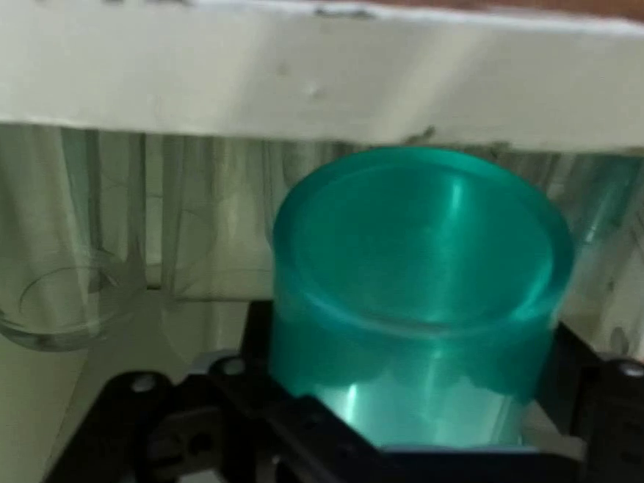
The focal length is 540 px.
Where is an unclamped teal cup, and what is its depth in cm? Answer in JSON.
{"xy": [423, 243], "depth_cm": 14.1}
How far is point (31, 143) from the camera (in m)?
0.193
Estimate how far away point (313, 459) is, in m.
0.084
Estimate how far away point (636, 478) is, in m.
0.078
